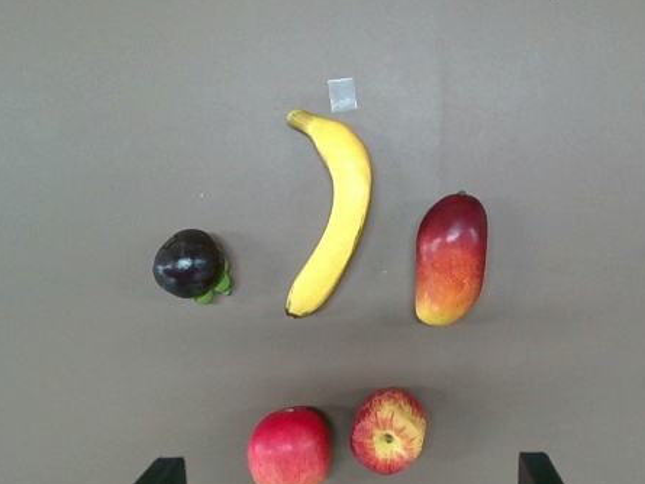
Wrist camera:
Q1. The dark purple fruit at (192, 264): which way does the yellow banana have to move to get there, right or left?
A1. left

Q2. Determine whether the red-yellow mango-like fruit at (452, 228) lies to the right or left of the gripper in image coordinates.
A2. right

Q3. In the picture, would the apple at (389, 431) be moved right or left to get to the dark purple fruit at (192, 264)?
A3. left

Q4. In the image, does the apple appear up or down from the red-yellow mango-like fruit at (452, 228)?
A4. down

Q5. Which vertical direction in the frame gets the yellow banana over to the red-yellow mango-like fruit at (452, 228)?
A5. down

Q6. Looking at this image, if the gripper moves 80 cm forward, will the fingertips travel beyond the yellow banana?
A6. yes

